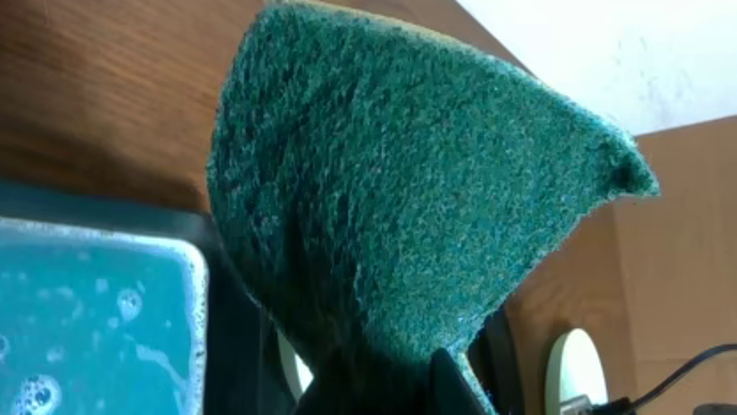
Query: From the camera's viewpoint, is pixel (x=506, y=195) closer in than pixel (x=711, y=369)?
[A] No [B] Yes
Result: [B]
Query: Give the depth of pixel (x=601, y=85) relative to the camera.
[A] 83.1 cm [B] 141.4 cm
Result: [A]
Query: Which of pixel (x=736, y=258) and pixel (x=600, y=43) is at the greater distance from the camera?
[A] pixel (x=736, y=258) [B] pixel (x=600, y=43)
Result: [A]
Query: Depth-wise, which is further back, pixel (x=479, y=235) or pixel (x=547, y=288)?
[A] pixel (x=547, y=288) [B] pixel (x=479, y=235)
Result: [A]
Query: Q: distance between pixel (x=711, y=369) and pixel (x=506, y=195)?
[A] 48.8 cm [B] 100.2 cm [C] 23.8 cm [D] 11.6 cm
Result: [B]
